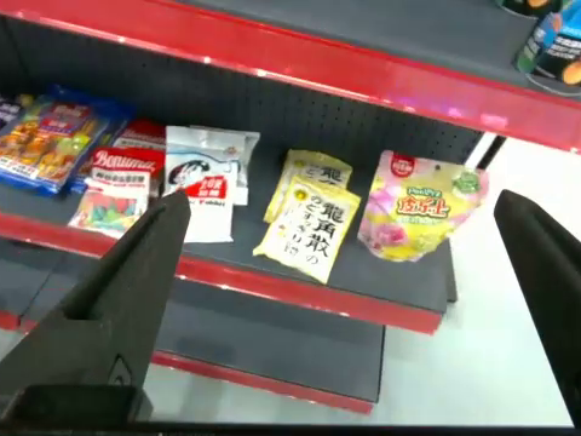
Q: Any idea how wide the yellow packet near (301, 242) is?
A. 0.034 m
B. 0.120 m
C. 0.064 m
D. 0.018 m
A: B
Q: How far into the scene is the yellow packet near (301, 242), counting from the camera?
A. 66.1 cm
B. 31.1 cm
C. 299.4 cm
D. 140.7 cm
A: A
